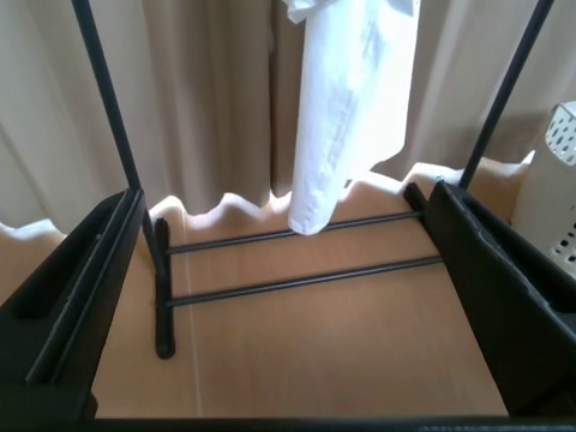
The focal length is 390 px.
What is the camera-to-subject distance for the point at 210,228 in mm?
1125

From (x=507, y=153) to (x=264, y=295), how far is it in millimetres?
906

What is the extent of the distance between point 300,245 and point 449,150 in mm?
560

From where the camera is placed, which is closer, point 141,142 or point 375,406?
point 375,406

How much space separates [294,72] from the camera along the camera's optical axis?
0.913 meters

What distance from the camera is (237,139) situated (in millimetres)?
1031

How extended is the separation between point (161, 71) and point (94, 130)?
0.728ft

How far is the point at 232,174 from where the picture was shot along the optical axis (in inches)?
44.05

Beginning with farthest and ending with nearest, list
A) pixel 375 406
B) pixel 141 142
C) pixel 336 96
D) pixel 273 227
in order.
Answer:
pixel 273 227 → pixel 141 142 → pixel 375 406 → pixel 336 96

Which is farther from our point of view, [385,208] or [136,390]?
[385,208]

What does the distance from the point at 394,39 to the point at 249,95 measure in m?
0.505

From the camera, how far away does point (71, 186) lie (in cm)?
99.8

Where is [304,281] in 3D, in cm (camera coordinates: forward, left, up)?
(100.0, -3.9, -16.6)

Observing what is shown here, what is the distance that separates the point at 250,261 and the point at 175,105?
43.7 cm

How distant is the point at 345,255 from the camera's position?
1.071 metres

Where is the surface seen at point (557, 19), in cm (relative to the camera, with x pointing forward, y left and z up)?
(100.4, -65.0, 47.6)

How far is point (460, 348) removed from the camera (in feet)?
2.924

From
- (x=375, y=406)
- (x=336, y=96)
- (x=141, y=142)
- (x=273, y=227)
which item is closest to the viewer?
(x=336, y=96)

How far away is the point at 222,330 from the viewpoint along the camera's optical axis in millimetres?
905

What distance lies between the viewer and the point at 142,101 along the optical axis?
89.3cm

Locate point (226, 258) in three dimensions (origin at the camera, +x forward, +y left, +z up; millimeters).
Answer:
(1049, 167, -115)

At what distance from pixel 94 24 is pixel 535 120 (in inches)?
47.99

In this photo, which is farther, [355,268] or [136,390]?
[355,268]
